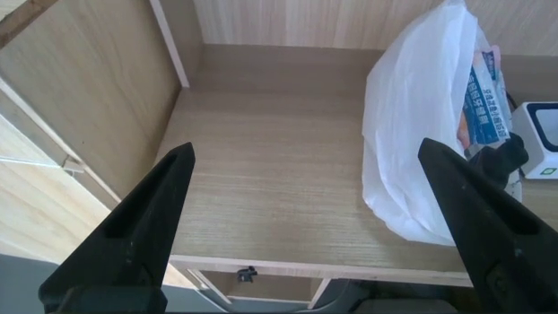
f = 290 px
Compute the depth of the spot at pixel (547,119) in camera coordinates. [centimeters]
about 44.1 centimeters
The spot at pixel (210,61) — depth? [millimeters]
about 602 millimeters
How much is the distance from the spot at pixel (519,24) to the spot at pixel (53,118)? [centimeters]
about 76.6 centimeters
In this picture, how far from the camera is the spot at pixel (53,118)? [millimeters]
about 304 millimeters
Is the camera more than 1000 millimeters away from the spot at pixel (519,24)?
no
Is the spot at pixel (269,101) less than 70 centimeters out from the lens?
yes
